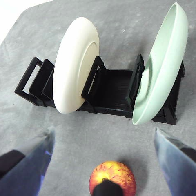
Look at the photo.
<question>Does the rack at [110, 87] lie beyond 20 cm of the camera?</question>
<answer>Yes</answer>
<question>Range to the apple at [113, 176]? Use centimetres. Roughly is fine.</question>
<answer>28 cm</answer>
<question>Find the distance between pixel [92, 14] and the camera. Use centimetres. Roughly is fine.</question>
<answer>64 cm</answer>
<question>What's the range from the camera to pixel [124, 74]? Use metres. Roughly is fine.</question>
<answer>0.44 m</answer>
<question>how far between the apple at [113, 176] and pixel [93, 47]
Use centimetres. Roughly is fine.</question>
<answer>24 cm</answer>
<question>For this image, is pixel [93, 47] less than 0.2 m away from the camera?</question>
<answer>No</answer>
